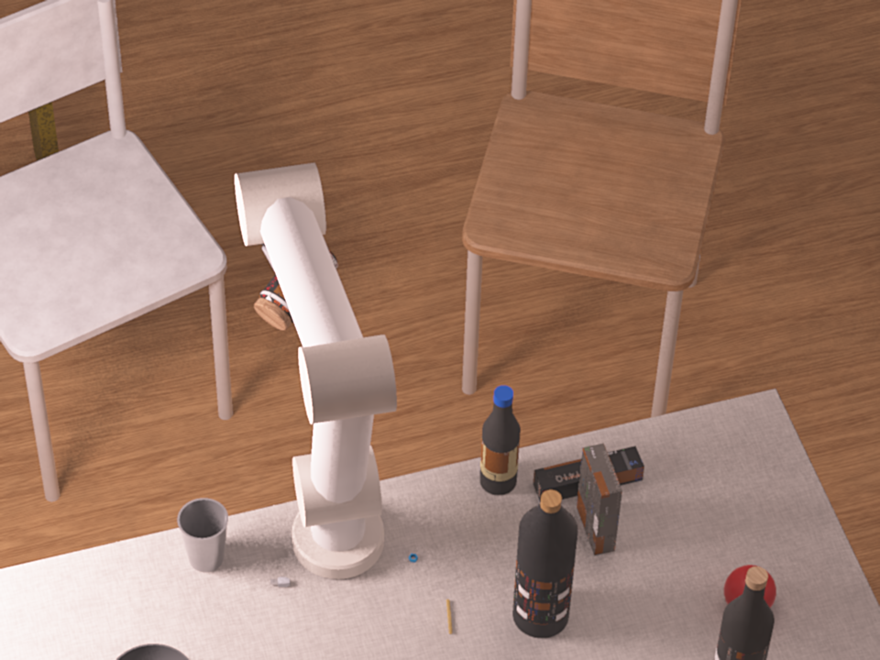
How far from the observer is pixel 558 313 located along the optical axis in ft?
17.959

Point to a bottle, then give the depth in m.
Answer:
[500, 445], 4.193 m

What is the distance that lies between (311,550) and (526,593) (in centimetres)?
36.1

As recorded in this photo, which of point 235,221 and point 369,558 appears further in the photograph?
point 235,221

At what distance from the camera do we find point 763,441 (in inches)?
172.26

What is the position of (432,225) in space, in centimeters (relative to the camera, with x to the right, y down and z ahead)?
(-1.6, -21.7, 561.4)

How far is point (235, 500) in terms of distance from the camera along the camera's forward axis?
5166 millimetres

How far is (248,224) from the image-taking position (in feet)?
13.008

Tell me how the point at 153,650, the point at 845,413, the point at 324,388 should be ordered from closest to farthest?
the point at 324,388, the point at 153,650, the point at 845,413

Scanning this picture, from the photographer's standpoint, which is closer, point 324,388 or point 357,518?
point 324,388

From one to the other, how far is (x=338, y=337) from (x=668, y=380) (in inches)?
60.51

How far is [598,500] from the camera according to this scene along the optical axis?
4.127m

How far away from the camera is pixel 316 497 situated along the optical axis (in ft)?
13.313

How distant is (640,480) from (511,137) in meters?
1.047

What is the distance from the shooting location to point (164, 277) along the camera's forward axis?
4.914 meters

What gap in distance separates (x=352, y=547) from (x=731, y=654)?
2.053 ft

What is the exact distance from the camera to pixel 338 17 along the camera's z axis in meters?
5.994

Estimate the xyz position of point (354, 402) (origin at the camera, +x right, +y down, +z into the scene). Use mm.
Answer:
(-118, 100, 3704)
